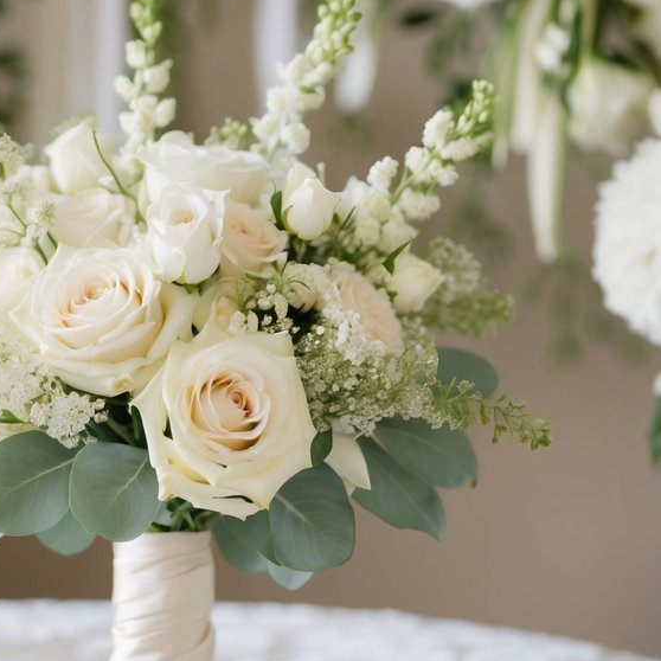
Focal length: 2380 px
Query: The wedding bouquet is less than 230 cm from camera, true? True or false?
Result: True.
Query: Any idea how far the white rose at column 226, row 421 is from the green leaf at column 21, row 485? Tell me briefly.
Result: Straight line: 11.0 cm.
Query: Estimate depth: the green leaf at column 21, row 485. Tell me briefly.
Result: Around 108.1 cm.
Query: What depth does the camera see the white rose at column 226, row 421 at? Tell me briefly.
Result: Maybe 102.9 cm.
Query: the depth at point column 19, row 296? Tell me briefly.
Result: Estimated at 107.9 cm.
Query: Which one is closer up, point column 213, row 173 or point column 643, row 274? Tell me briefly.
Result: It looks like point column 213, row 173 is nearer.
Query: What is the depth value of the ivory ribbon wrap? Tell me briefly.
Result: Approximately 114.3 cm.
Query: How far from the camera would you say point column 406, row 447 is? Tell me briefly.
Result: Close to 112.2 cm.
